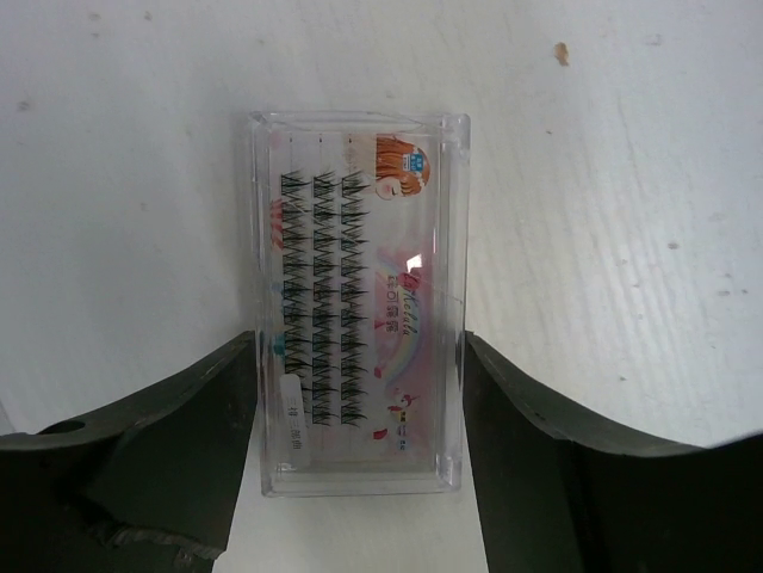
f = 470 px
length of the slim lash case (inches): 4.7
the slim lash case real width (inches): 2.5
the slim lash case z distance from camera (inches): 5.5
the white tabletop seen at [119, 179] depth from viewpoint (inches): 5.6
